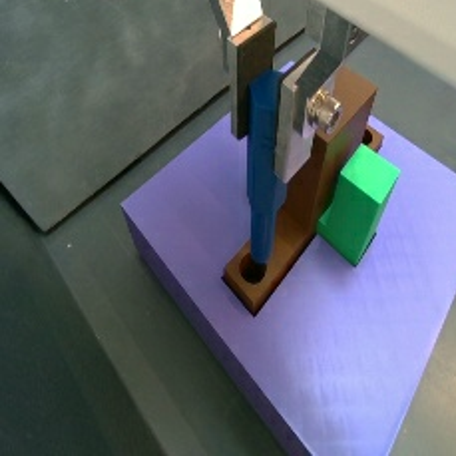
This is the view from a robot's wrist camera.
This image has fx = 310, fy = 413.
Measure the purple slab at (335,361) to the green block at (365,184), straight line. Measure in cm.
8.8 centimetres

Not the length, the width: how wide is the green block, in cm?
3.1 centimetres

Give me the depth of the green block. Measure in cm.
20.2 centimetres

